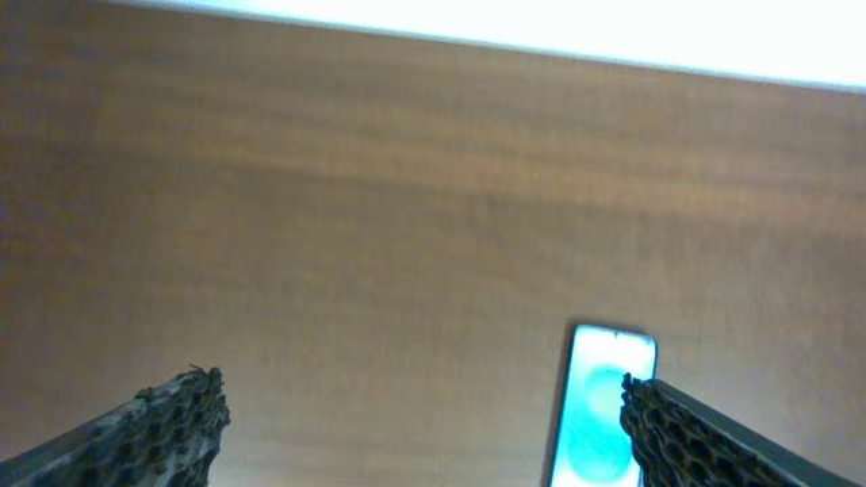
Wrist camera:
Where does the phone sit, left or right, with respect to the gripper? Right.
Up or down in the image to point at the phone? Down.
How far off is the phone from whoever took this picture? About 38.2 centimetres.
